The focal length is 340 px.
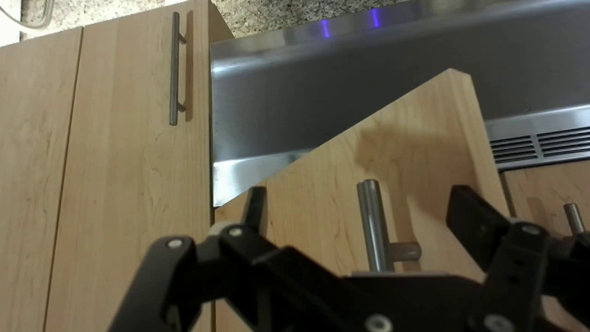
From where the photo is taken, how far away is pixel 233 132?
0.446 meters

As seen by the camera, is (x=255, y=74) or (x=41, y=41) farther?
(x=41, y=41)

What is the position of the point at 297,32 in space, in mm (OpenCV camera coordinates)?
(1, -144, 363)

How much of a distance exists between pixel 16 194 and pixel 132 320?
0.662 metres

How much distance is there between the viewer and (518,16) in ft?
1.073

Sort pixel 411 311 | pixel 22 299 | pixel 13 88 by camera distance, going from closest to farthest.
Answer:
1. pixel 411 311
2. pixel 22 299
3. pixel 13 88

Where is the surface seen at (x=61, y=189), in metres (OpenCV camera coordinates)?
(-0.389, 0.037, 0.557)

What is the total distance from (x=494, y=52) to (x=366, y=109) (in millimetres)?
146

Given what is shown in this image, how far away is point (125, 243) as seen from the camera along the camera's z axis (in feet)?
1.622

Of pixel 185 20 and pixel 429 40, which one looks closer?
pixel 429 40

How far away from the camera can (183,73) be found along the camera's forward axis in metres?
0.575

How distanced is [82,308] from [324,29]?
493 millimetres

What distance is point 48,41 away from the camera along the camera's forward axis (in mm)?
683

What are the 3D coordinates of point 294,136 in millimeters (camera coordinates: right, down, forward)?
(-3, -41, 455)

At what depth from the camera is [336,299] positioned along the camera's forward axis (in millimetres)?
77

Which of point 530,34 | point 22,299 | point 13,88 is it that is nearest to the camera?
point 530,34

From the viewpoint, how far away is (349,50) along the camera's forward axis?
0.359 meters

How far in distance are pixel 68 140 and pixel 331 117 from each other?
46.8cm

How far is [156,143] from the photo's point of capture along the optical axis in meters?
0.540

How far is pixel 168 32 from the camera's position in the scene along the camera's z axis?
615mm

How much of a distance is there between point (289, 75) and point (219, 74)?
79 mm

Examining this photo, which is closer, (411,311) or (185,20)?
(411,311)

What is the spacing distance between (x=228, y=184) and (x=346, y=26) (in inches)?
10.30
